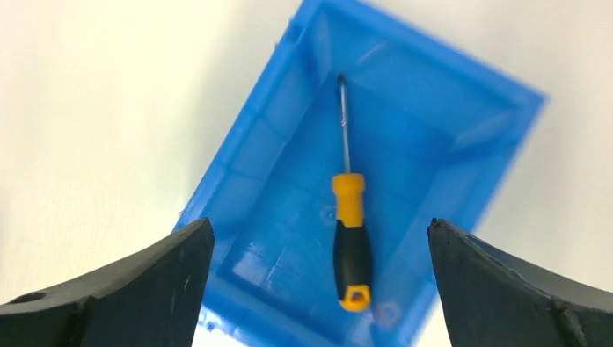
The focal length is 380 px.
Prompt: Is the separation between the point at <575, 115> and the camera under 70 cm? Reply YES or NO.
Response: YES

Prompt: Let me know the depth of the point at <303, 90>.
Response: around 28.9 cm

Prompt: At what distance from the camera does the point at <162, 177> appear?
Response: around 33.3 cm

Prompt: Depth to the point at <54, 120>, please.
Response: around 34.2 cm

Prompt: distance camera the point at <535, 17>
Response: around 31.5 cm

Prompt: Please report the distance between the lens and the point at <158, 106>.
Response: around 33.6 cm

Prompt: What's the distance to the point at <456, 40> from the camera position?
Response: around 31.8 cm

Prompt: Measure how far the point at <162, 177> and the point at <456, 40> are from each other.
Response: around 27.7 cm

